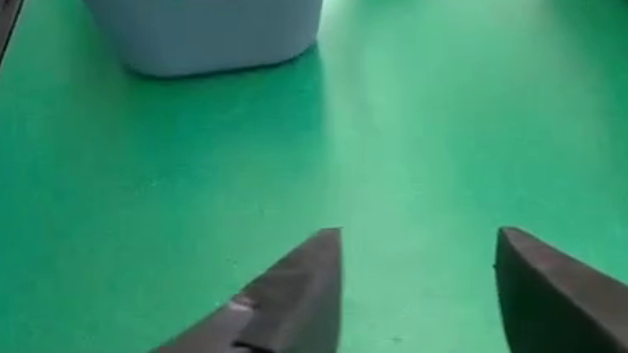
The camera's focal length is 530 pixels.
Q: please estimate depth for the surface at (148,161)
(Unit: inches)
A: 14.0 inches
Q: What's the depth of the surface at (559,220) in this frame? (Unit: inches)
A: 12.3 inches
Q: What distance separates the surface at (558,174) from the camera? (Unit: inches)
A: 13.2 inches
